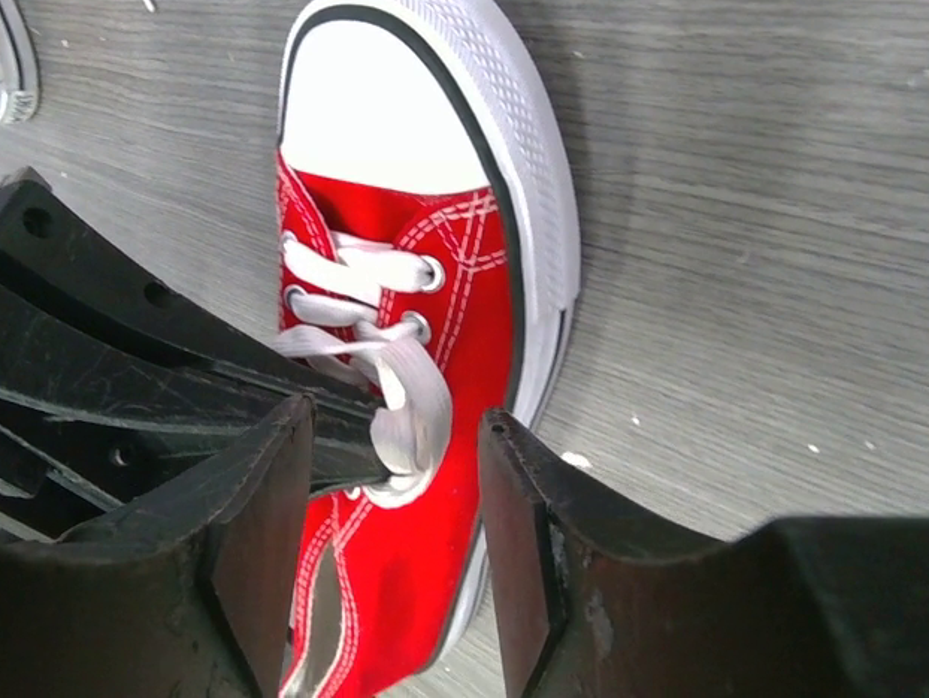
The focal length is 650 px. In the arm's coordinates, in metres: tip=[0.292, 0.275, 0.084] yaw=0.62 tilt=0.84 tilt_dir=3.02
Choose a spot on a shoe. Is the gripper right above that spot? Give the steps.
Shoe: at (426, 181)
Going straight down, the gripper lands at: (471, 371)
Gap right in the picture ≈ -0.012 m
Gap up in the picture ≈ 0.049 m
Picture right, in the arm's axes = (cos(yaw), sin(yaw)) = (cos(0.62), sin(0.62)) = (0.814, 0.581)
Picture up, in the arm's axes = (-sin(yaw), cos(yaw)) = (-0.581, 0.814)
Move = gap right * picture right + gap up * picture up = -0.012 * (0.814, 0.581) + 0.049 * (-0.581, 0.814) = (-0.038, 0.033) m
Goal = tip + move = (0.292, 0.275) + (-0.038, 0.033) = (0.254, 0.308) m
Length of the move = sqrt((-0.038)^2 + 0.033^2) = 0.050 m
Lined up (within 0.02 m)? 0.050 >= 0.02, so no
